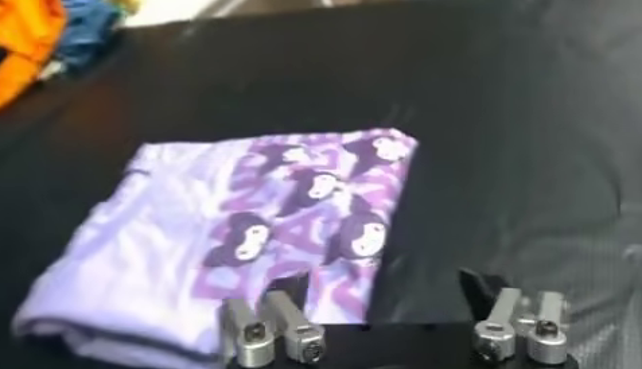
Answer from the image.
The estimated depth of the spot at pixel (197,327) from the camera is 27.3cm.
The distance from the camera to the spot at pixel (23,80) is 81.0cm.
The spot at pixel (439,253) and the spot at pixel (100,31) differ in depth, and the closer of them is the spot at pixel (439,253).
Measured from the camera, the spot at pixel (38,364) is 33.6cm away.
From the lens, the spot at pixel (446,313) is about 24.1cm away.
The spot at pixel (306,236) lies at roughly 29.0cm from the camera.
